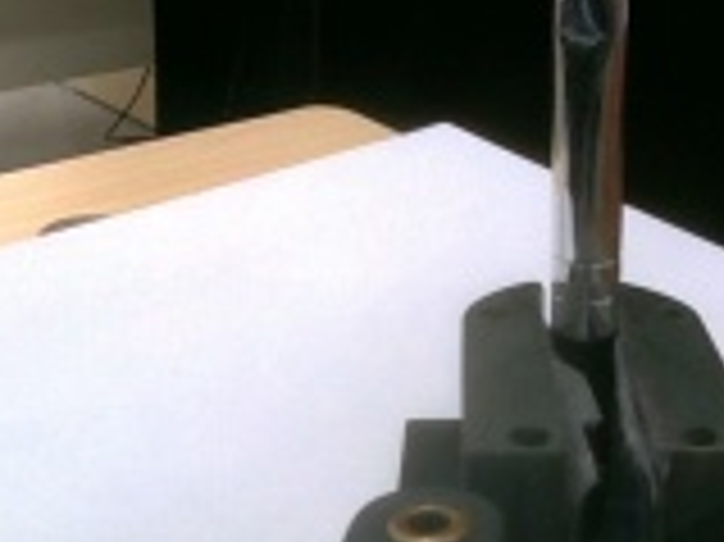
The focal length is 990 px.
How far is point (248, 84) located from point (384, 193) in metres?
1.013

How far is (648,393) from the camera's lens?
0.082 meters

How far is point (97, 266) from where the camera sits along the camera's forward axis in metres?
0.439

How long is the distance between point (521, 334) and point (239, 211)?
415 mm

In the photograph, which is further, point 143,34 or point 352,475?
point 143,34

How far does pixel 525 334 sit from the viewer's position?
9.5cm

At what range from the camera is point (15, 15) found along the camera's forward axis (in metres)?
1.667

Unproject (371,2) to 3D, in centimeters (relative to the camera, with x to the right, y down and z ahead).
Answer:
(1.7, -37.4, 140.2)

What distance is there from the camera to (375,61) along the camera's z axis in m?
1.434

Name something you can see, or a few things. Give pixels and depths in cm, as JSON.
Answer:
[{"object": "brush", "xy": [594, 143], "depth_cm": 9.0}]

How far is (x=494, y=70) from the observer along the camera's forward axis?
1263 millimetres

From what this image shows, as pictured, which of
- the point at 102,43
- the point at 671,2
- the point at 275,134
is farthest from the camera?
the point at 102,43

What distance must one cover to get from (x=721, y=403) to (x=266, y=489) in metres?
0.264

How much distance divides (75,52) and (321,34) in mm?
510

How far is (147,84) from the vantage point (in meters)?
2.121

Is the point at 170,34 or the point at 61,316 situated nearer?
the point at 61,316

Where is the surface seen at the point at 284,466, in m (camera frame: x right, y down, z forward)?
(-0.025, 0.067, 0.339)

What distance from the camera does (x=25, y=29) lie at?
1.690 m
